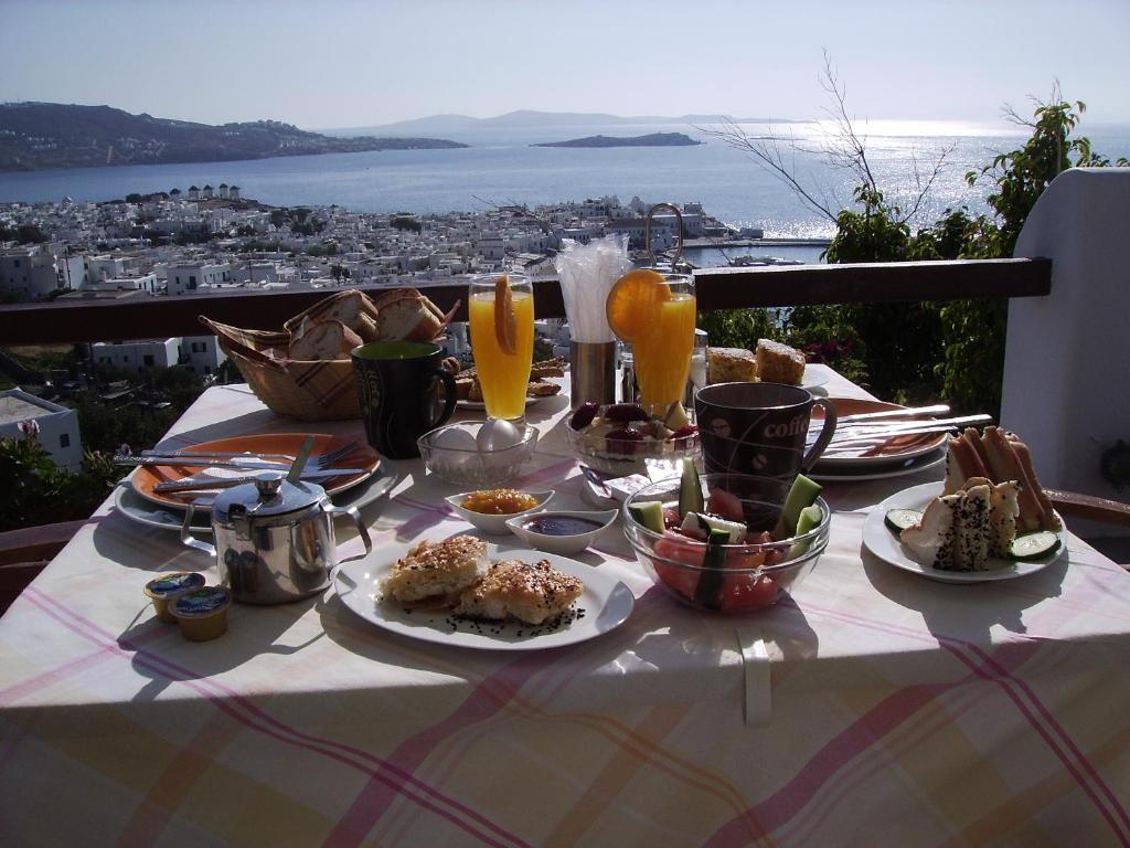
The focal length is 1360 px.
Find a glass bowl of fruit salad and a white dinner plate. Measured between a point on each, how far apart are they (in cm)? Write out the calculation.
Glass bowl of fruit salad: pixel (727, 537), depth ≈ 91.6 cm
White dinner plate: pixel (484, 634), depth ≈ 89.5 cm
Offset across the image ≈ 17.4 cm
Depth offset = 91.6 - 89.5 = 2.1 cm
Distance = √(offset across the image² + depth offset²) = √(17.4² + 2.1²) = 17.5 cm
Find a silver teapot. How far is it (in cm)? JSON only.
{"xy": [276, 539], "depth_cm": 93.8}
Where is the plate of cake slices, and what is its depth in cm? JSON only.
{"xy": [483, 595], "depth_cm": 91.6}
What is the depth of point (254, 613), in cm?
94.2
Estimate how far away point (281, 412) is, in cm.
148.4
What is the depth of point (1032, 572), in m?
0.967
